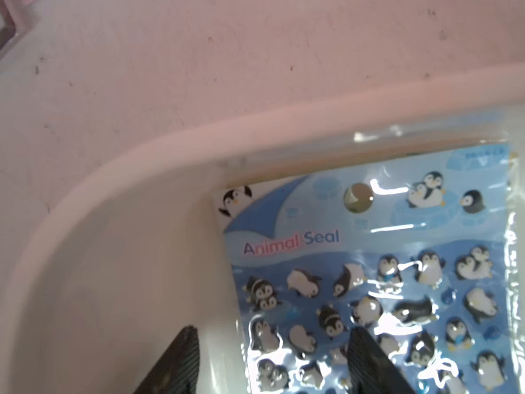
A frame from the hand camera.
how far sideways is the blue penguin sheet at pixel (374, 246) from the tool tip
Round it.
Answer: Should be 4 centimeters to the right.
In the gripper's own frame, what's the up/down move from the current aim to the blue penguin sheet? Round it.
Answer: About 2 centimeters up.
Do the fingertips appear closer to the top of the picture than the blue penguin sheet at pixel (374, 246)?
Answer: No.
